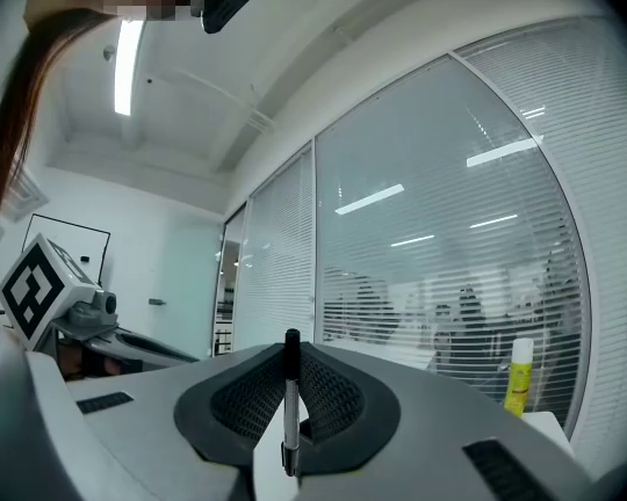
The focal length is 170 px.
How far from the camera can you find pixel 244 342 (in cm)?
131.6

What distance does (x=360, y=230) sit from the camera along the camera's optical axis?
2.618 ft

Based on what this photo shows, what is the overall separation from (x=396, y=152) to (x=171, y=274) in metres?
2.650

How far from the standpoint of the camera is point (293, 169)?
1358 mm

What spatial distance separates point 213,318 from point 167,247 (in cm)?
116.5

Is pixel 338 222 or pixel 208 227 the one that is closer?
pixel 338 222

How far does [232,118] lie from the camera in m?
1.869

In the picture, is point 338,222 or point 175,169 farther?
point 175,169

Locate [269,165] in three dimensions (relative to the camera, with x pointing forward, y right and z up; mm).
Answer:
(1674, -438, 882)

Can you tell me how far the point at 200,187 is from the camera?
240.6 cm

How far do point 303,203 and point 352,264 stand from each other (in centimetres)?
57.4

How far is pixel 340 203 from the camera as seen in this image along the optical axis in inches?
36.11

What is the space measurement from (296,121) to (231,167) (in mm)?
1811

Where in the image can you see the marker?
(289,413)

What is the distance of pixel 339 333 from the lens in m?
0.746

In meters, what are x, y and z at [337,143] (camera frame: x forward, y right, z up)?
(1.039, 0.161, 0.694)

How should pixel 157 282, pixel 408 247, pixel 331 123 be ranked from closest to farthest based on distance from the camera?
pixel 408 247
pixel 331 123
pixel 157 282

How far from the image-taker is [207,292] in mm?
2161
